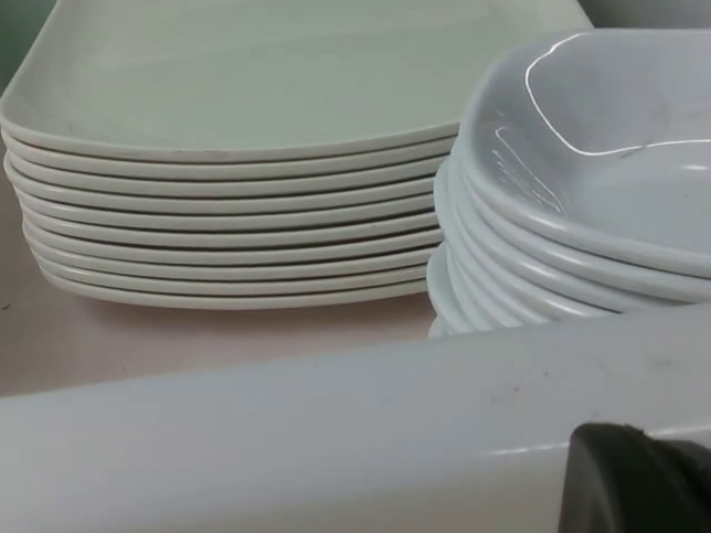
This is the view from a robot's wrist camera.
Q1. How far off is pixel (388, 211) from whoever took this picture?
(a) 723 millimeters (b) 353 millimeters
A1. (b)

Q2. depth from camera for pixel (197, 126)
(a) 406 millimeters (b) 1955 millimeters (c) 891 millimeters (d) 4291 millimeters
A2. (a)

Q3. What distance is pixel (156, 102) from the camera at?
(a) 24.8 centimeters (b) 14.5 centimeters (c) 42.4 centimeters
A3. (c)

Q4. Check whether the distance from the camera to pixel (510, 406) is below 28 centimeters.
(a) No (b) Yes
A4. (b)

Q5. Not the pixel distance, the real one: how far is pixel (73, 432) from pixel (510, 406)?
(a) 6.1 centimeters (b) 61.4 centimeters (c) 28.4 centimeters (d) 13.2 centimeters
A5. (a)

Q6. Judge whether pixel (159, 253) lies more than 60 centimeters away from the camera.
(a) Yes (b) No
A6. (b)

